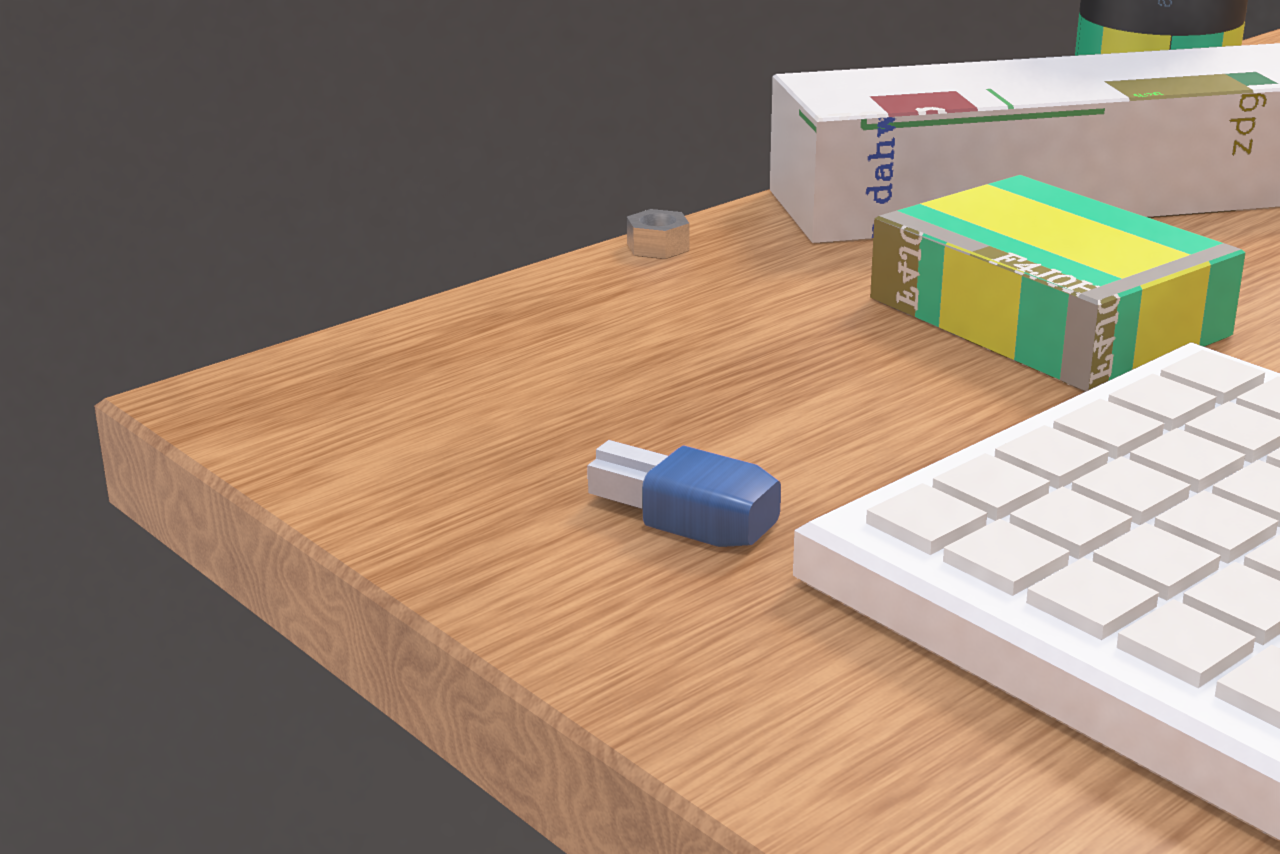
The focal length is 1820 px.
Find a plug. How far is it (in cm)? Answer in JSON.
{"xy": [689, 492], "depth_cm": 36.1}
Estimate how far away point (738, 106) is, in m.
1.022
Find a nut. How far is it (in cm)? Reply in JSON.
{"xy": [658, 233], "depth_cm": 50.4}
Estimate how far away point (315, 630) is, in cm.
37.5
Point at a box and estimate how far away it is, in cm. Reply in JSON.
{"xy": [1055, 279], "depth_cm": 42.9}
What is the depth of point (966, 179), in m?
0.517
